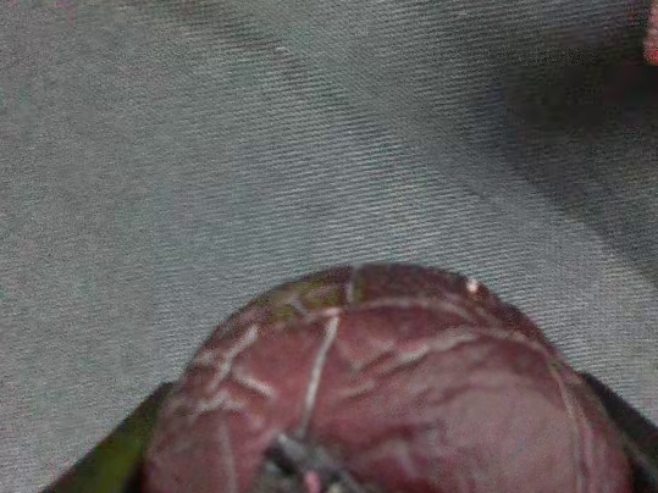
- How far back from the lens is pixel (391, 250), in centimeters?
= 26.3
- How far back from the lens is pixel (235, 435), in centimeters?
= 8.2
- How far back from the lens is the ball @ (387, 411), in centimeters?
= 7.9
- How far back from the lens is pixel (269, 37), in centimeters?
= 24.8
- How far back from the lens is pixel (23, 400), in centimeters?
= 28.2
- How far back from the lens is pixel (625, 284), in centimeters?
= 26.3
